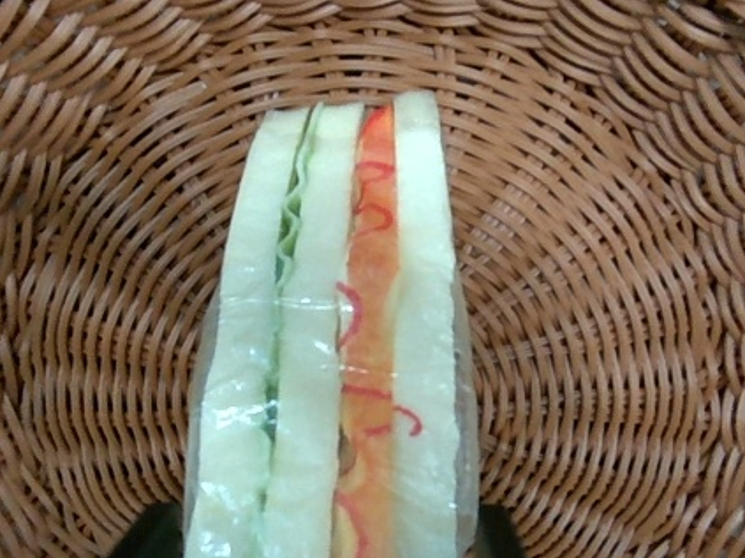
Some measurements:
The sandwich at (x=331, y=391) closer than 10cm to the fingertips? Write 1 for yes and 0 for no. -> 1
